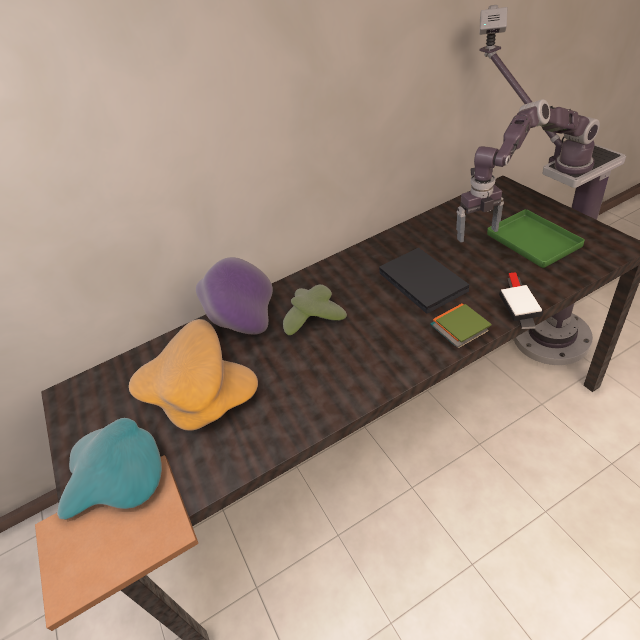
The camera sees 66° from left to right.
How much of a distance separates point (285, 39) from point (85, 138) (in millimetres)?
724

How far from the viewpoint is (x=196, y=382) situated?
4.816 feet

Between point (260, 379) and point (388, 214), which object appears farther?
point (388, 214)

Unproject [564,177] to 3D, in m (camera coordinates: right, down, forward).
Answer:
(0.875, -0.510, 1.773)

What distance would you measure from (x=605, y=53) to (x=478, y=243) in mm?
1390

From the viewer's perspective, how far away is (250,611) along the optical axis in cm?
181.0

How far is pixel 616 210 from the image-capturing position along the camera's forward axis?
3.174 metres

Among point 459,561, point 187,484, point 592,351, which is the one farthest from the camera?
point 592,351

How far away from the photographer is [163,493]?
51.28 inches

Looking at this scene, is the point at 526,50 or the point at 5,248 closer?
the point at 5,248

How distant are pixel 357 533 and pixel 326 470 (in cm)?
30.7

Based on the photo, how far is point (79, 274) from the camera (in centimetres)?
175.0

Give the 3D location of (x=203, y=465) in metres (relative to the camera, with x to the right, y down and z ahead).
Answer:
(-0.323, 0.403, 1.374)

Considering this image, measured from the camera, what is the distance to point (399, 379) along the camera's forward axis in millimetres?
1485

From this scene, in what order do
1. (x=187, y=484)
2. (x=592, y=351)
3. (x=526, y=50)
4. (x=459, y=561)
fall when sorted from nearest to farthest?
(x=187, y=484), (x=459, y=561), (x=526, y=50), (x=592, y=351)

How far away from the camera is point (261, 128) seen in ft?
5.837

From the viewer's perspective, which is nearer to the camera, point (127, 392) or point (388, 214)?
point (127, 392)

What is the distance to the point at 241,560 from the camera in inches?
76.64

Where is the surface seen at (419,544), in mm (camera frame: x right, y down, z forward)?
(379, 855, 1888)

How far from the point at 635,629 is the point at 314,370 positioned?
4.369 feet

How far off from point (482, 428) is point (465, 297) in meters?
0.788

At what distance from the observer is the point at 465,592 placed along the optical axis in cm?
174.7

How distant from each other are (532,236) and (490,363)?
789mm
